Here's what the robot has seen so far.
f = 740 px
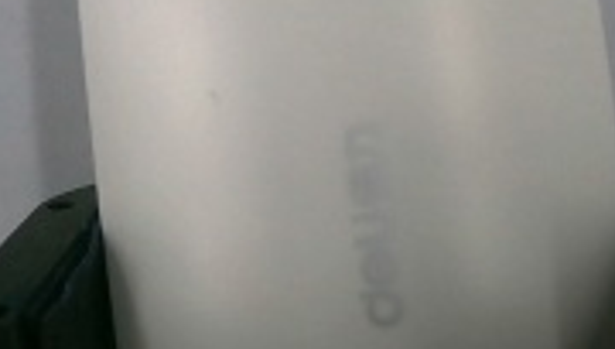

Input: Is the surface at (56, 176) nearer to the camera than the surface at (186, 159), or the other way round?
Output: the surface at (186, 159)
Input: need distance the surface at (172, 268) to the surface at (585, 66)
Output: 5.9 cm
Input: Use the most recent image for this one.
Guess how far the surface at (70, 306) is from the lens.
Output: 7.6 cm
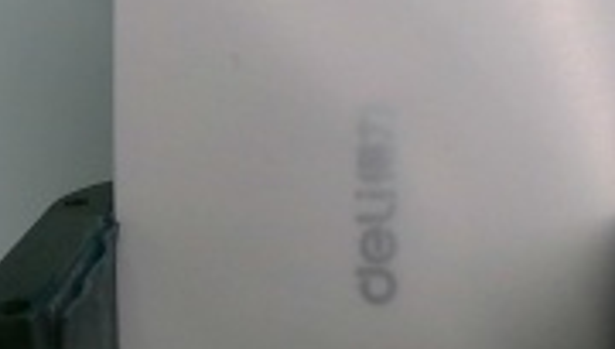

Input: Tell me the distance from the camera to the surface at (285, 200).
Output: 9.0 cm
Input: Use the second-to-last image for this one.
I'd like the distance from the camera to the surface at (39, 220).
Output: 8.8 cm
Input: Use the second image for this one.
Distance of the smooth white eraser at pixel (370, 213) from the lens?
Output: 9.0 cm
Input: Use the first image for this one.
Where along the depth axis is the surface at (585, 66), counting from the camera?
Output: 9.8 cm
